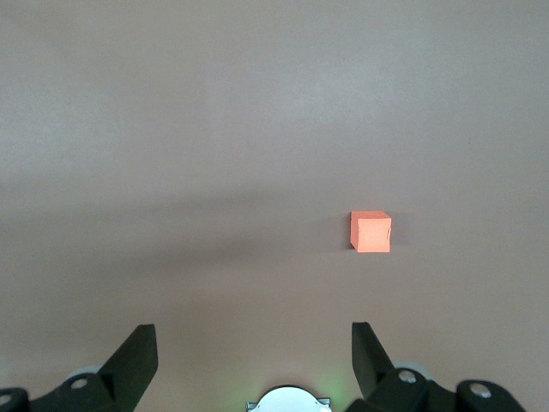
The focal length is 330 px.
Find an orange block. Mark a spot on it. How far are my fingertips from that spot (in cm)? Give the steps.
Where the fingertips would meet: pixel (254, 328), depth ~ 16.4 cm
Orange block: pixel (371, 227), depth ~ 58.9 cm
Forward = object depth - fingertip depth = 58.9 - 16.4 = 42.5 cm
Right of the fingertips ~ 17.8 cm
Down from the fingertips ~ -2.5 cm
Straight-line distance = sqrt(forward**2 + right**2 + down**2) = sqrt(42.5**2 + 17.8**2 + (-2.5)**2) = 46.1 cm
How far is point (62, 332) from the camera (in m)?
0.724
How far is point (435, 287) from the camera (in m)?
0.674
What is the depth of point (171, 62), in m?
0.601
